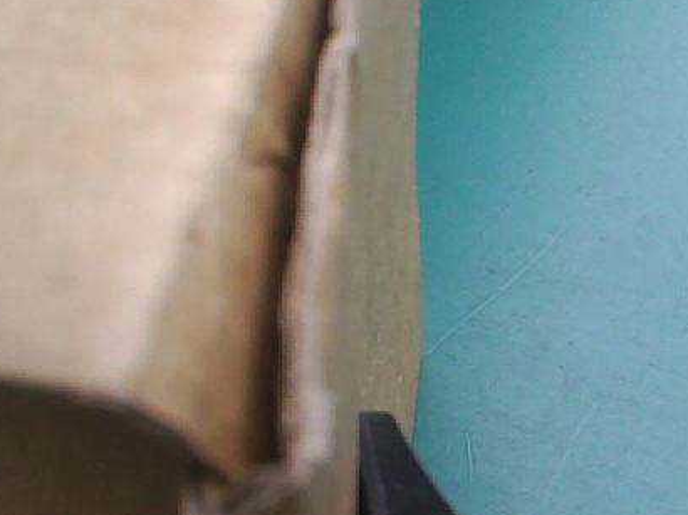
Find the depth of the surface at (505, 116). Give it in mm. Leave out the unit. 275
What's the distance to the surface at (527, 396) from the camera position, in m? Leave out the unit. 0.230
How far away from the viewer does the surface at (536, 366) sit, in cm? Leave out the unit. 23.4
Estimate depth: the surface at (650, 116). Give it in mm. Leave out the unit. 267
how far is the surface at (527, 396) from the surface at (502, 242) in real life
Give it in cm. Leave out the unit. 4.9
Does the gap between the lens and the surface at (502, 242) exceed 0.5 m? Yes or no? no
